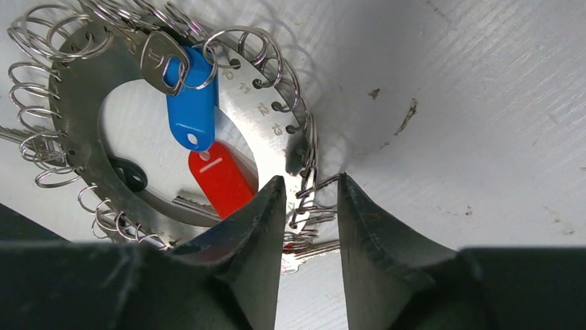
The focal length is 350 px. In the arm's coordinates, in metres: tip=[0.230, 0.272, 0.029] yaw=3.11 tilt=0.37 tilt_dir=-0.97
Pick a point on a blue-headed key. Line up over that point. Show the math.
Blue-headed key: at (191, 104)
Going straight down, the gripper lands at: (316, 166)
Gap right in the image ≈ -0.051 m
Gap up in the image ≈ 0.029 m
Image right, in the arm's axes = (cos(yaw), sin(yaw)) = (cos(3.11), sin(3.11)) = (-1.000, 0.032)
Image up, in the arm's axes = (-sin(yaw), cos(yaw)) = (-0.032, -1.000)
Move = gap right × image right + gap up × image up = -0.051 × (-1.000, 0.032) + 0.029 × (-0.032, -1.000) = (0.050, -0.031) m
New position = tip + move = (0.230, 0.272) + (0.050, -0.031) = (0.280, 0.241) m
Length of the move = √(0.050² + (-0.031)²) = 0.059 m
Lined up to begin with (within 0.02 m)? 0.059 ≥ 0.02, so no
